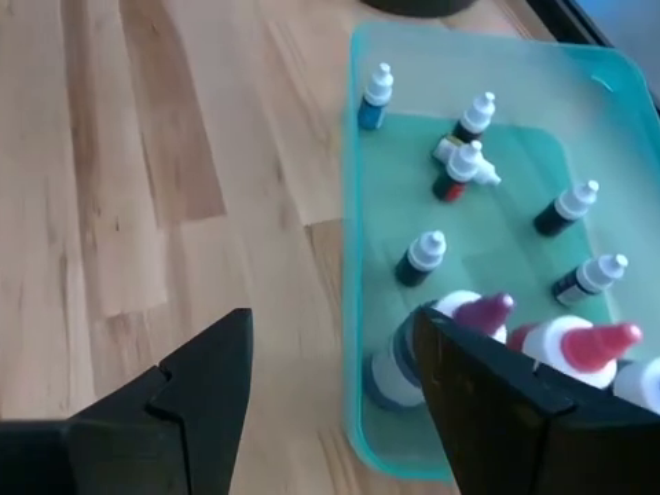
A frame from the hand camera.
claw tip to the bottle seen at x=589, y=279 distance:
20.9 cm.
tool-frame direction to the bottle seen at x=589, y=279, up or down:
Down.
